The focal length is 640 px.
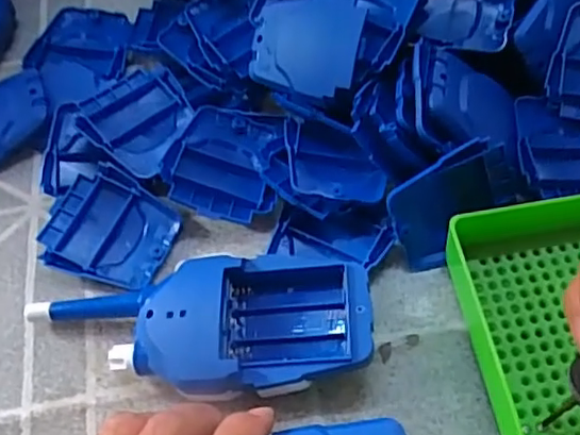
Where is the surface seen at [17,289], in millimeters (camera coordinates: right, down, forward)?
(-140, 37, 333)

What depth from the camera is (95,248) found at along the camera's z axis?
338 mm

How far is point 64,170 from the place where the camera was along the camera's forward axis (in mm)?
361

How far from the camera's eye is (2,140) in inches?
14.21

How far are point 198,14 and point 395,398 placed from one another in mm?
244

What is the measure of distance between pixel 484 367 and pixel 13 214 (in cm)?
25.9

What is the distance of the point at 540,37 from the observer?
0.345 metres

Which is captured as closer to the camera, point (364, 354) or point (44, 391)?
point (364, 354)

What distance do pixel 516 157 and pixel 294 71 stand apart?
123 millimetres

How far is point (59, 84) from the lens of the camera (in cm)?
37.5

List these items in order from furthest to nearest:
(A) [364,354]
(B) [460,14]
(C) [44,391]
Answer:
(B) [460,14] → (C) [44,391] → (A) [364,354]

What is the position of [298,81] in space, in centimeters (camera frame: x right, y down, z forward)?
(0.5, -7.2, 34.2)

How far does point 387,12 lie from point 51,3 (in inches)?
9.05

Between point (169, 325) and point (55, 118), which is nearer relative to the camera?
point (169, 325)

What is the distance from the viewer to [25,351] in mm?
319

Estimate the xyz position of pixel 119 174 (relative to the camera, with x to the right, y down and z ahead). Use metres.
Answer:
(-0.091, -0.023, 0.346)

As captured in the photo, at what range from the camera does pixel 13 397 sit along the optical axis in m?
0.308

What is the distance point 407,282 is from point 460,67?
0.113m

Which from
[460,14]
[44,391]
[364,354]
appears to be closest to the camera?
[364,354]

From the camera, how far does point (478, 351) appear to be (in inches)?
11.92

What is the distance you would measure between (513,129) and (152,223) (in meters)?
0.195

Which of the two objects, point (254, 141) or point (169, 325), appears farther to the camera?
point (254, 141)

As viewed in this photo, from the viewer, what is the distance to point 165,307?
29.2 cm
